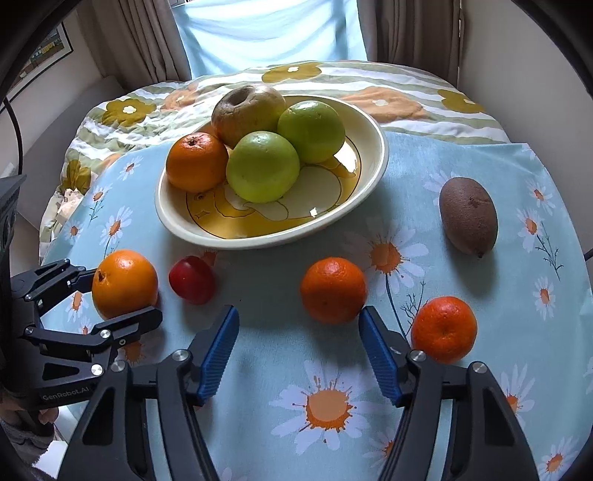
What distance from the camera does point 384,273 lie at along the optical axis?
0.140m

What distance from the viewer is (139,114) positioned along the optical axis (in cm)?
77.6

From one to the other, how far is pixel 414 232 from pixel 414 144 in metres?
0.117

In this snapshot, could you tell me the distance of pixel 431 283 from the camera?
13.1 centimetres

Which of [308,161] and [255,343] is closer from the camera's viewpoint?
[255,343]

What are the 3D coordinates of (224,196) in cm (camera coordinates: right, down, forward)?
(-6.3, -4.9, 18.5)

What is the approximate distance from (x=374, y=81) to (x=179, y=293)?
92.0 cm

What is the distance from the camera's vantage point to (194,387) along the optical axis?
63 mm

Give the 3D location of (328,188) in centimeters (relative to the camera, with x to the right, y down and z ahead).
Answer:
(2.5, -5.0, 17.1)

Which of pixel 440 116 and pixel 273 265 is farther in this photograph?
pixel 440 116

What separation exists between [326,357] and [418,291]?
0.235ft

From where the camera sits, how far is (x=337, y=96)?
0.613 metres

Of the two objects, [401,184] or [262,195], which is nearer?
[262,195]

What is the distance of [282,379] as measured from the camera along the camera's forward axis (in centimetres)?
11.8

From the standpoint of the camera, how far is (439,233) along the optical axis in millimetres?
147

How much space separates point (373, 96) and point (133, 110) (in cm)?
112.7

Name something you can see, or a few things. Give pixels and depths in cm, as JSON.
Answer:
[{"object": "flowered striped cloth", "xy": [371, 85], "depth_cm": 62.5}, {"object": "small mandarin", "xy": [333, 289], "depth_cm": 11.0}, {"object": "cream bowl", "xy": [367, 181], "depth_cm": 13.6}, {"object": "brown apple", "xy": [247, 111], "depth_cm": 15.5}, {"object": "brown kiwi-like fruit", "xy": [468, 215], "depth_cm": 11.5}]

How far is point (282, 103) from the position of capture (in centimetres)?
16.8
